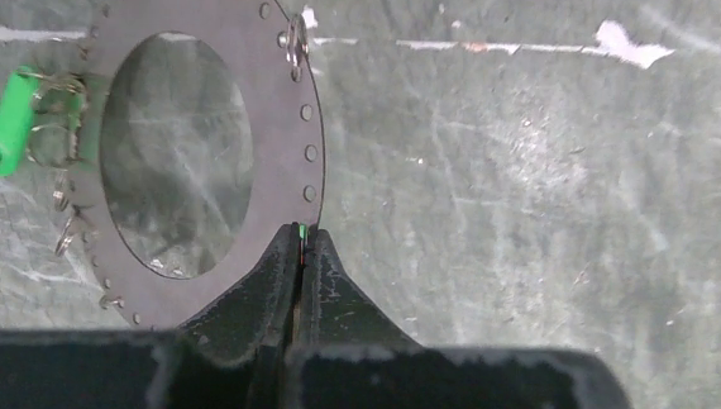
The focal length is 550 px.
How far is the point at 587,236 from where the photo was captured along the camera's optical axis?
25.3cm

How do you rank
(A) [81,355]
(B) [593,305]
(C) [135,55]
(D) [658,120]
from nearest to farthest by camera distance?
(A) [81,355] < (C) [135,55] < (D) [658,120] < (B) [593,305]

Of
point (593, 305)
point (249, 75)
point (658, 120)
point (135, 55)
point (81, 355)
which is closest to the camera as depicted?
point (81, 355)

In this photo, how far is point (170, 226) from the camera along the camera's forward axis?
0.241 m

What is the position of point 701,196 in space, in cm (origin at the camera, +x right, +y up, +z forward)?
(15.1, 0.4, 25.0)

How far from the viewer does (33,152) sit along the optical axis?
225 mm

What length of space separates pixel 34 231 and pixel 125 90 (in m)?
0.079

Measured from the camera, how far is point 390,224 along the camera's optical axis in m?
0.246

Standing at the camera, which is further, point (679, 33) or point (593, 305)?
point (593, 305)

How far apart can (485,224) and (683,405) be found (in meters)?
0.141

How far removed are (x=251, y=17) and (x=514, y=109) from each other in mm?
117

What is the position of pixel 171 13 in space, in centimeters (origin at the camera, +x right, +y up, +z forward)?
(-7.3, 7.4, 20.3)

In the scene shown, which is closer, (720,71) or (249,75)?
(249,75)

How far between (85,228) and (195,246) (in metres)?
0.048

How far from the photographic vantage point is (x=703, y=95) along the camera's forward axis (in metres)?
0.237

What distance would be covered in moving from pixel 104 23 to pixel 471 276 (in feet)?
0.633

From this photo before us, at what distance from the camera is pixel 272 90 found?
0.177 meters

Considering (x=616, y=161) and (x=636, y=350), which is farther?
(x=636, y=350)

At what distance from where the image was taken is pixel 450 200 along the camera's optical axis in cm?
24.4

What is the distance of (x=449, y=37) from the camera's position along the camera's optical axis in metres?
0.224

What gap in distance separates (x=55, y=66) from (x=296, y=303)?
0.186m

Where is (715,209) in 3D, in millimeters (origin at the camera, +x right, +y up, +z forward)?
(159, -2, 252)

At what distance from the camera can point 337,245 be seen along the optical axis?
0.813 feet
